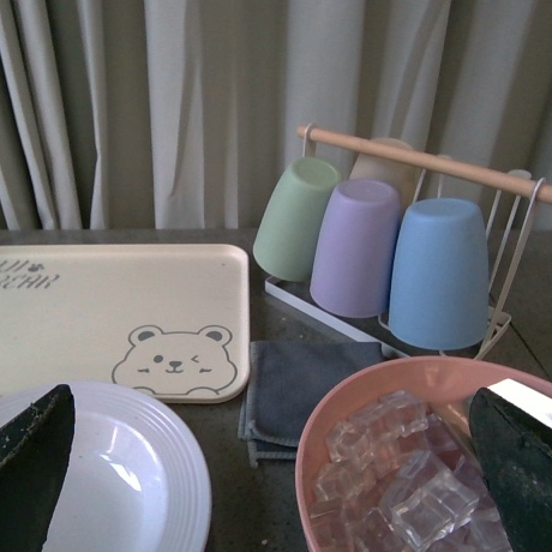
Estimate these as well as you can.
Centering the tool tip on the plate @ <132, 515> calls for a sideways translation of 7.5 centimetres left.
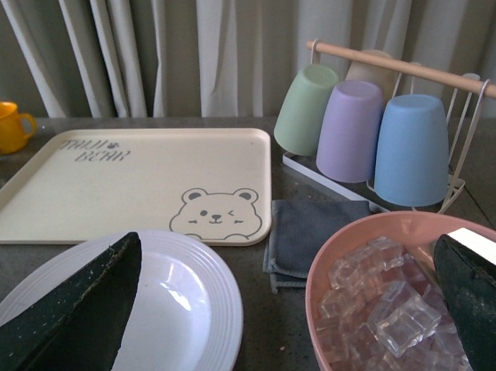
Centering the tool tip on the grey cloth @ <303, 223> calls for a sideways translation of 4.5 centimetres right.
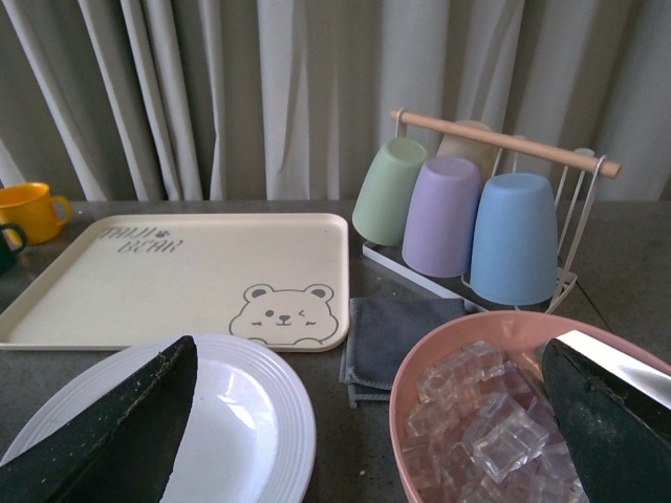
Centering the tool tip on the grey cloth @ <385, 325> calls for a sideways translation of 4.2 centimetres right.
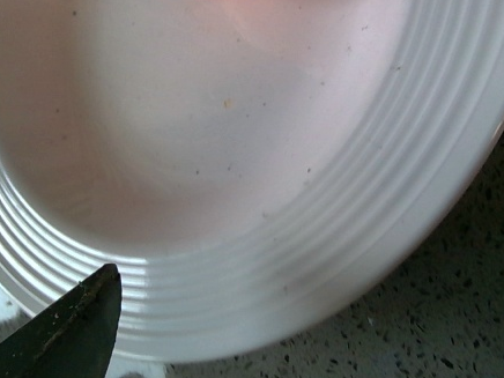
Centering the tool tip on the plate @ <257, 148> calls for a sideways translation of 1.3 centimetres left.
